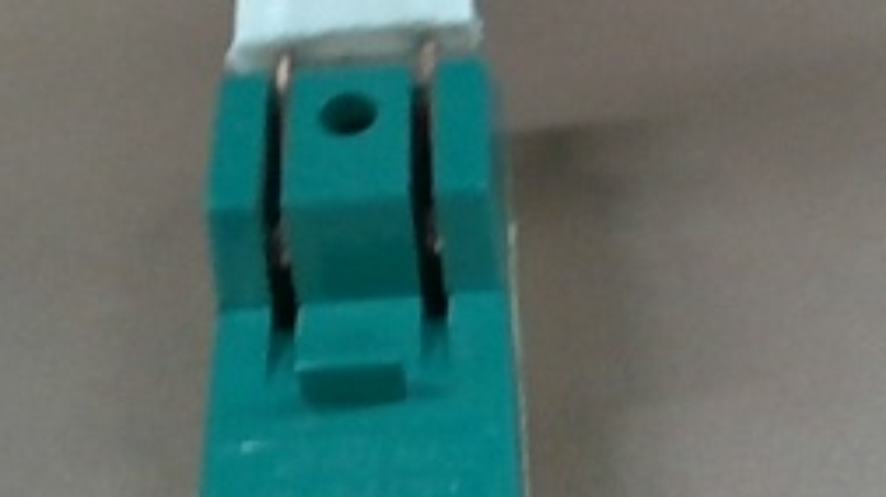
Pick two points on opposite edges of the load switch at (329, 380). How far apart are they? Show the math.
Real span: about 4.4 cm
Edge pixels: (210, 385), (521, 372)
Span in the image = sqrt((521 - 210)^2 + (385 - 372)^2) = 311 px
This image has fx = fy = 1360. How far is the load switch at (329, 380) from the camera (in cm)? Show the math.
Depth = focal length * real span / span in the image = 1360 * 4.4 / 311 = 19.2 cm
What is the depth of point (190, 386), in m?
0.232
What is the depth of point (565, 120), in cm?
26.5
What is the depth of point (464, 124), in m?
0.200
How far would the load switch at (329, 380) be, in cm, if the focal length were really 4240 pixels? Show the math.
Depth = focal length * real span / span in the image = 4240 * 4.4 / 311 = 60.0 cm
